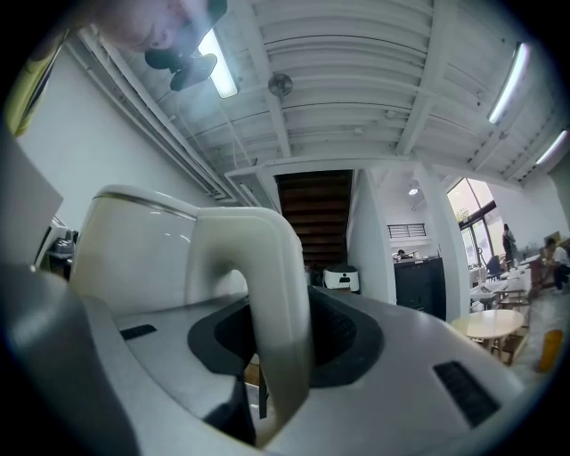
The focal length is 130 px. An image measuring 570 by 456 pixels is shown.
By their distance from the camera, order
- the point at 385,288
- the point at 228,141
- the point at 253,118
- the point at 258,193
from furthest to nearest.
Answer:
the point at 258,193, the point at 228,141, the point at 253,118, the point at 385,288

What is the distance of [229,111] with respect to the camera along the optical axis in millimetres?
1328

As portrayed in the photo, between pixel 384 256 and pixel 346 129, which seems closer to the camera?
pixel 384 256

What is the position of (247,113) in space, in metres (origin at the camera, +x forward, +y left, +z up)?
(1.371, 0.497, 1.414)

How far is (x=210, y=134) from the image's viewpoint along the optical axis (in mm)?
1610

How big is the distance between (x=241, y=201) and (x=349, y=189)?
2371 millimetres

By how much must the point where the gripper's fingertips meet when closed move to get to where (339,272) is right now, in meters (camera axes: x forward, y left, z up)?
(1.925, -0.865, -0.698)

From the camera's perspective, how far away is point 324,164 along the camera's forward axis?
5.971 ft

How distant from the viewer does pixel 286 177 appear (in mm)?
2298

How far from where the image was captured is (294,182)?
2.29 m

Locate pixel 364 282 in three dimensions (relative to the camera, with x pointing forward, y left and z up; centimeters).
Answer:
(187.5, -124.1, -90.9)

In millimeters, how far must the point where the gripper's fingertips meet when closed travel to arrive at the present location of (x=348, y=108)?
1984

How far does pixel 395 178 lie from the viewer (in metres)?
2.13

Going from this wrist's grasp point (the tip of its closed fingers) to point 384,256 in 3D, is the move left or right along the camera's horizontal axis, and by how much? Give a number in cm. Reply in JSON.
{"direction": "right", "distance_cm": 112.8}

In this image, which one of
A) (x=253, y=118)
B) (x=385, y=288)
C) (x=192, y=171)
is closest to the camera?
(x=385, y=288)

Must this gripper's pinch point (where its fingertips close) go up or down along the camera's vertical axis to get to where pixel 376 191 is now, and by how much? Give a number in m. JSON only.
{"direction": "up", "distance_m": 0.517}

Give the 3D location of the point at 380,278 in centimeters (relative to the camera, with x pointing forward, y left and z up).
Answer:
(137.5, -113.7, -63.7)

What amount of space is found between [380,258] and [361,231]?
777 mm

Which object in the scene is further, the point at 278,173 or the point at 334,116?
the point at 278,173

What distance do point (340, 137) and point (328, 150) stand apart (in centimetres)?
25.4

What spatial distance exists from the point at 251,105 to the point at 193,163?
1290mm

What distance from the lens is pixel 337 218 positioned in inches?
102.40

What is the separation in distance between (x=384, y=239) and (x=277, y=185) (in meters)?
1.84

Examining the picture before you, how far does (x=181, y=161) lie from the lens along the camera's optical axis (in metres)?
1.77

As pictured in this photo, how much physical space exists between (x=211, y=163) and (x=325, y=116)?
202.3cm

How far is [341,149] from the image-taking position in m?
1.70
